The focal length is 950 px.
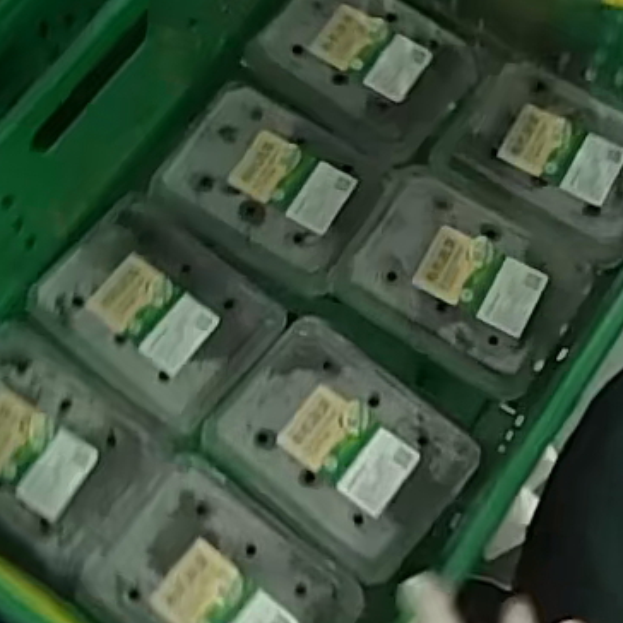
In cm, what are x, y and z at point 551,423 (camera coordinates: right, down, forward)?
(14.0, 6.5, 55.9)

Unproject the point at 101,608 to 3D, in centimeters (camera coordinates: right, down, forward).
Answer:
(-14.4, 20.4, 65.1)

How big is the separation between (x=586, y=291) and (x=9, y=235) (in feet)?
1.424

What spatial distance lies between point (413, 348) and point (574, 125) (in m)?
0.221

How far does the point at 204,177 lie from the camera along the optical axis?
0.748 m

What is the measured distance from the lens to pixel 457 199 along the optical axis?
743 millimetres

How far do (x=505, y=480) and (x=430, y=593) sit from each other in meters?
0.085

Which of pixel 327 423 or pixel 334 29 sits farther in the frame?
pixel 334 29

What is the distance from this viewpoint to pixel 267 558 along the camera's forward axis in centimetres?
65.7

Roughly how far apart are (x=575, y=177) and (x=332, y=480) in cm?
30.3

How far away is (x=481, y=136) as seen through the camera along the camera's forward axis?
75.7 centimetres

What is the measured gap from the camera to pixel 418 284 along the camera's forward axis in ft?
2.353

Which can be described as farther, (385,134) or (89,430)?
(385,134)

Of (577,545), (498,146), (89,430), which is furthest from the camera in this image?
(498,146)

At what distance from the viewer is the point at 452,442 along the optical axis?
69.2cm

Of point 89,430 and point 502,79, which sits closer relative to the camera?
point 89,430

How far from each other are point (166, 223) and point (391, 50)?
0.233 metres

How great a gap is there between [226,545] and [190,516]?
32 millimetres

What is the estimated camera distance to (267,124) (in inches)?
30.16

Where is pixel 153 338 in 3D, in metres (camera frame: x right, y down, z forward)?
(-0.119, 0.020, 0.710)

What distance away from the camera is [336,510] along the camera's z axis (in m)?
0.668

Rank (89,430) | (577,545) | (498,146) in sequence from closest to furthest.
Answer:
(577,545), (89,430), (498,146)

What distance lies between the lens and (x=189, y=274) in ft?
2.355
